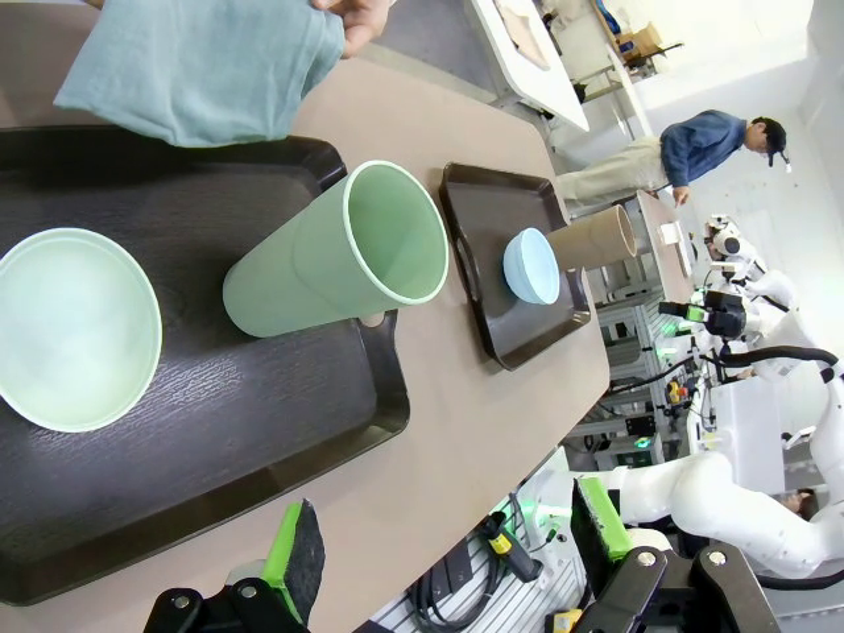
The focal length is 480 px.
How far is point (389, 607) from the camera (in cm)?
58.8
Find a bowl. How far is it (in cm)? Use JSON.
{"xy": [81, 317], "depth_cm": 25.1}
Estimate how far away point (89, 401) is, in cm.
22.8
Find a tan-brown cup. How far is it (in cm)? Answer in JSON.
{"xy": [596, 240], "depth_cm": 71.0}
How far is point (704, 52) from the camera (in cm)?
290.8
